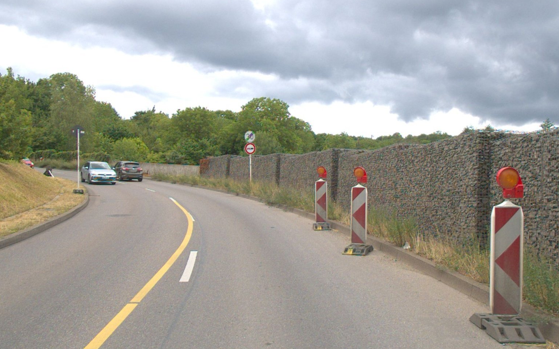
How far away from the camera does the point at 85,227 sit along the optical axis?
15.4 meters

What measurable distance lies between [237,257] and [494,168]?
14.9 ft

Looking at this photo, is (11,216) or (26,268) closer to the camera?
(26,268)

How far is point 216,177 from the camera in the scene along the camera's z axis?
121ft

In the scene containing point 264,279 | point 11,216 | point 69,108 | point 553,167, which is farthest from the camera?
point 69,108

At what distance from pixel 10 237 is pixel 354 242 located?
22.4 ft

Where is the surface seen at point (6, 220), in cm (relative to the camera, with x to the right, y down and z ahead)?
(-734, 117, 1575)

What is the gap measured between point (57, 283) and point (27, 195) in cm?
1476

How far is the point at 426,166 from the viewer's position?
12.1 metres

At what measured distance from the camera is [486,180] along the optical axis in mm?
9764

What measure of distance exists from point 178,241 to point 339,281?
5187 millimetres

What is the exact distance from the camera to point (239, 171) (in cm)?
3642

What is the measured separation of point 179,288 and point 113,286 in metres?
0.89

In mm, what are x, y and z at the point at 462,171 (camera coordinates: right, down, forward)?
(3233, -47, 10427)

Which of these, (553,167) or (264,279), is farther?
(264,279)

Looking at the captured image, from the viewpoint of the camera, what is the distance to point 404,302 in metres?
7.00

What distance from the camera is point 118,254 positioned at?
1057 centimetres

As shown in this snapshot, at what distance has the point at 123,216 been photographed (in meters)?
18.7

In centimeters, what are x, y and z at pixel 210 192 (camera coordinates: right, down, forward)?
(-393, 99, 3366)

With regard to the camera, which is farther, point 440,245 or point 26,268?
point 440,245

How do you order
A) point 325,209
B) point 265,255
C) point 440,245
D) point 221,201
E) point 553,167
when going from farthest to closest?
point 221,201 → point 325,209 → point 265,255 → point 440,245 → point 553,167

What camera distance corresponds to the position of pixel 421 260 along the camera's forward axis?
367 inches

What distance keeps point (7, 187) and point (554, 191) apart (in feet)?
57.5
